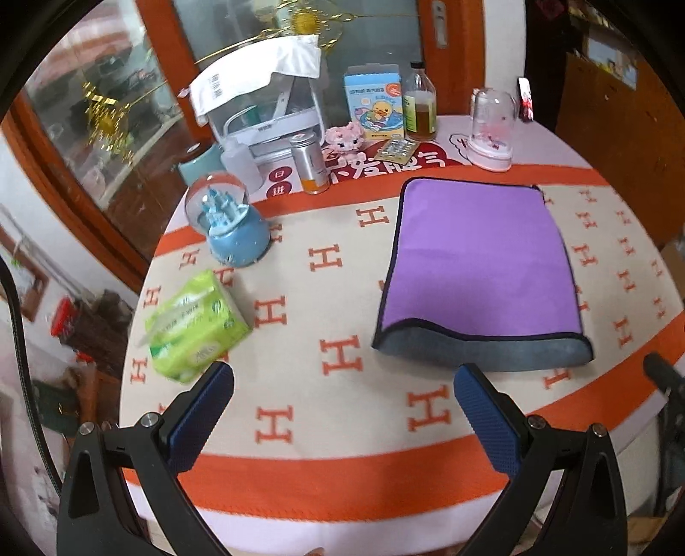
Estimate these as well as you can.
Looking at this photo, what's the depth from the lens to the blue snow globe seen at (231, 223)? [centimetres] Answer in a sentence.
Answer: The camera sees the blue snow globe seen at (231, 223) at a depth of 35.1 centimetres.
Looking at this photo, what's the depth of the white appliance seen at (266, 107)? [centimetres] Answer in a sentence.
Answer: The camera sees the white appliance seen at (266, 107) at a depth of 46.8 centimetres.
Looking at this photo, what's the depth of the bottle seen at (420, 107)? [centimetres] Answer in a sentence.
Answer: The camera sees the bottle seen at (420, 107) at a depth of 45.5 centimetres.
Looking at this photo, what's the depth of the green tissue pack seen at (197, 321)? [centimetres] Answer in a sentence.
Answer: The camera sees the green tissue pack seen at (197, 321) at a depth of 28.7 centimetres.
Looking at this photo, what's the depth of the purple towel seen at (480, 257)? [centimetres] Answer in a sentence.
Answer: The camera sees the purple towel seen at (480, 257) at a depth of 33.1 centimetres.
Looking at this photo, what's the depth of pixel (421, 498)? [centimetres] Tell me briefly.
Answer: The camera sees pixel (421, 498) at a depth of 19.7 centimetres.
